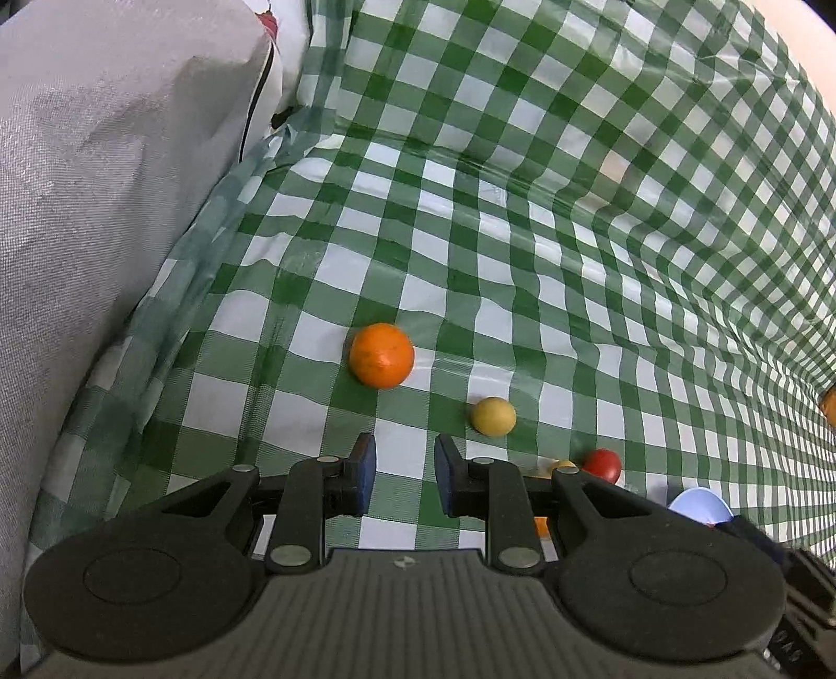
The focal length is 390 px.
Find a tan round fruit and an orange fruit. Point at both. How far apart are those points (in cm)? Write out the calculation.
Tan round fruit: at (495, 416), depth: about 24.3 cm
Orange fruit: at (381, 356), depth: about 22.1 cm
Difference across the image: about 8.1 cm
Depth difference = 24.3 - 22.1 = 2.2 cm
Distance = sqrt(difference across the image^2 + depth difference^2) = sqrt(8.1^2 + 2.2^2) = 8.4 cm
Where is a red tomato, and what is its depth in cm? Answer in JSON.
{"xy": [602, 463], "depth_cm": 25.9}
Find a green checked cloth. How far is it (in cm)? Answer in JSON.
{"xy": [584, 201], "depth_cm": 41.1}
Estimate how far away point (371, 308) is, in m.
0.267
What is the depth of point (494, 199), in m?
0.391
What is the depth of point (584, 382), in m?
0.307
